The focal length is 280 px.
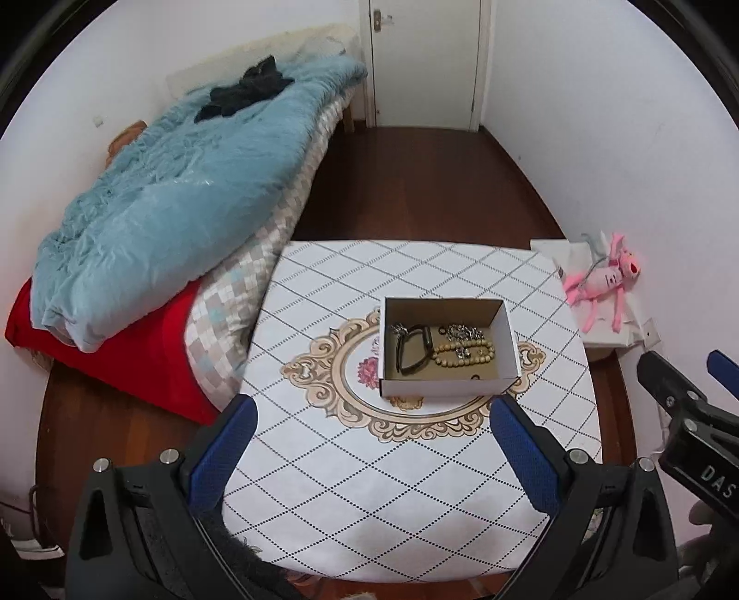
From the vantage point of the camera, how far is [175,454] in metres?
0.064

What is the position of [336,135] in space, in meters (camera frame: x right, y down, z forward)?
(-0.268, -1.353, 1.828)

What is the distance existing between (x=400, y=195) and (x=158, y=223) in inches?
46.28

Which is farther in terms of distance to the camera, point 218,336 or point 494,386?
point 218,336

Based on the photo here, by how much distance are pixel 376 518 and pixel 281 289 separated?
38.9 cm

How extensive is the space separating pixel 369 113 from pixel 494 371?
7.108 feet

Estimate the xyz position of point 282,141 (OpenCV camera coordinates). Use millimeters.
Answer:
(-220, -427, 586)

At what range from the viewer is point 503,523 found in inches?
10.31

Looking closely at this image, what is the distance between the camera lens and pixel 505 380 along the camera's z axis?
0.311 meters

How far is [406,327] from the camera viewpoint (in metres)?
0.416

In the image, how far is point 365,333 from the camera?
42.5cm

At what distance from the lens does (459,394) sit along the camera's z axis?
0.354 metres

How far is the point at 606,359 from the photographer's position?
76.6 cm

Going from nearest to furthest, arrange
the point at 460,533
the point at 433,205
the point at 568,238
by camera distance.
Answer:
the point at 460,533 → the point at 568,238 → the point at 433,205

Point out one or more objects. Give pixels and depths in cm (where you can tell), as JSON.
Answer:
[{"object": "beaded bracelet", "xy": [464, 354]}, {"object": "quilted tabletop", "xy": [369, 485], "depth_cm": 30.7}]

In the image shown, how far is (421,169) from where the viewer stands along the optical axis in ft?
4.865

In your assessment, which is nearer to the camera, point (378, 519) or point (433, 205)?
point (378, 519)

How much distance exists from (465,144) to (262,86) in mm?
1420
